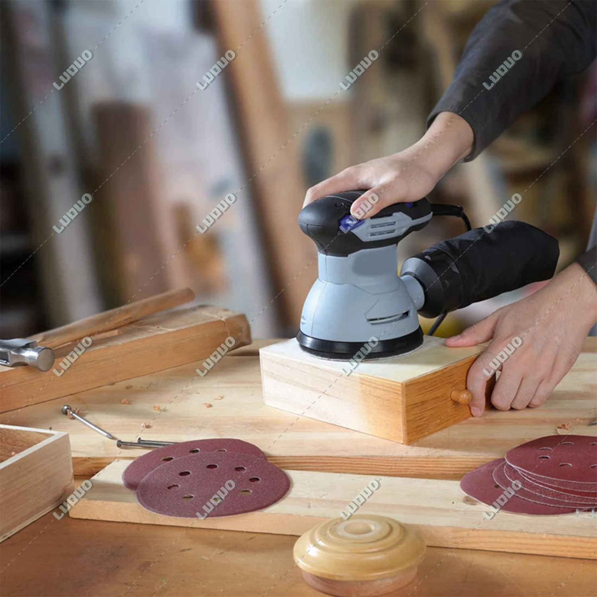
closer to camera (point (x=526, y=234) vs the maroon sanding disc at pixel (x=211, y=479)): the maroon sanding disc at pixel (x=211, y=479)
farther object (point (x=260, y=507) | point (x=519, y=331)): point (x=519, y=331)
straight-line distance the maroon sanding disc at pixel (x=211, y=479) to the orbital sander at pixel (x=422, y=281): 32.9 centimetres
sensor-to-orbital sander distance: 116.6 centimetres
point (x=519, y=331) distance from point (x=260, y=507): 34.3 centimetres
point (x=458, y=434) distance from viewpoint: 106.5 centimetres
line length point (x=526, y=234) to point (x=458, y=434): 26.0 centimetres
